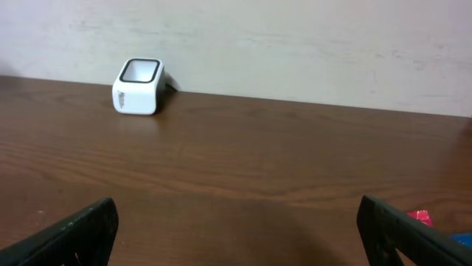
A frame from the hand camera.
Question: What advance is still needed to bring the fingertips level with the boxy white scanner?
Answer: 40 cm

Question: Which side of the fingers is the boxy white scanner on, and how far over?
Answer: 19 cm left

